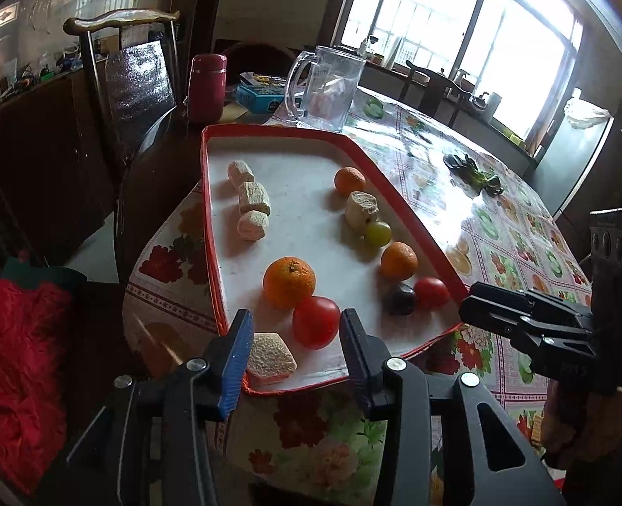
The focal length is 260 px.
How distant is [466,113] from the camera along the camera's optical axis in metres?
1.31

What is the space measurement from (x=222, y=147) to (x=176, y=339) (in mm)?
233

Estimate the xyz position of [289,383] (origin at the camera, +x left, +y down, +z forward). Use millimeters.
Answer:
(13, 82, 145)

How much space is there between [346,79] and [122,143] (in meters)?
0.54

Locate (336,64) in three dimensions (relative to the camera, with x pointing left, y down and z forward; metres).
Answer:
(-0.042, -0.274, 0.299)

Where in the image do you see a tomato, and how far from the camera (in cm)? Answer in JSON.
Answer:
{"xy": [315, 322], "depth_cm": 15.0}

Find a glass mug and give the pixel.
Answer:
[329,90]

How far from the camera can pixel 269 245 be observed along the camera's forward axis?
21.3cm

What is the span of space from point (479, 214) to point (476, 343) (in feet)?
0.94

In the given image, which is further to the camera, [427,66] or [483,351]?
[427,66]

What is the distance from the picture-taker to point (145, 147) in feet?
1.05

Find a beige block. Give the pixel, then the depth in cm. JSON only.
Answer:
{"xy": [270, 357], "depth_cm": 12.5}

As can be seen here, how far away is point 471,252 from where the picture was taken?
302 millimetres

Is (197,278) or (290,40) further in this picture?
(290,40)

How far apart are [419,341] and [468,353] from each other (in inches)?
2.51

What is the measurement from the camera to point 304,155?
0.33 m

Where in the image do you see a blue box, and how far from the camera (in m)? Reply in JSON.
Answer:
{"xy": [263, 96], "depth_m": 0.388}

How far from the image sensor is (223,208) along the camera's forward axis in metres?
0.23

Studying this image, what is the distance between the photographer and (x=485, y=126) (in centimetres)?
132.3

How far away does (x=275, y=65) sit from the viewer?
54.33 inches

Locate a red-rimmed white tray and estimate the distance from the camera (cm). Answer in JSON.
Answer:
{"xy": [292, 133], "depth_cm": 32.3}

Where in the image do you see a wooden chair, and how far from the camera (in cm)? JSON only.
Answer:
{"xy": [134, 86], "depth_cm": 40.2}

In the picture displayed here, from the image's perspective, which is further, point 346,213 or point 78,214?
point 78,214
